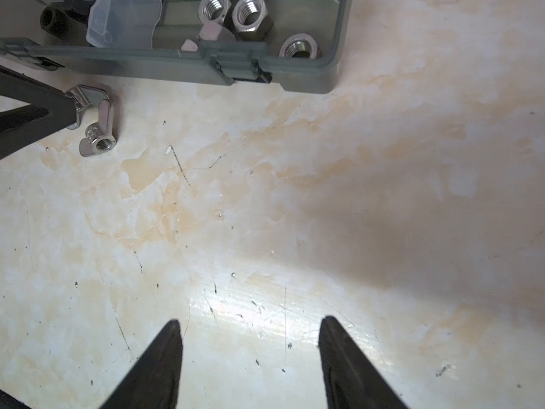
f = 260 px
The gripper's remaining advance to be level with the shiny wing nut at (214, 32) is 5.1 inches.
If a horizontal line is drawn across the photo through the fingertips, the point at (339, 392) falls below it.
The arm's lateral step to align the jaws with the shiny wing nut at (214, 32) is 1.0 inches left.
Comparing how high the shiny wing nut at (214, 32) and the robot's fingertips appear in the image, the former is higher.
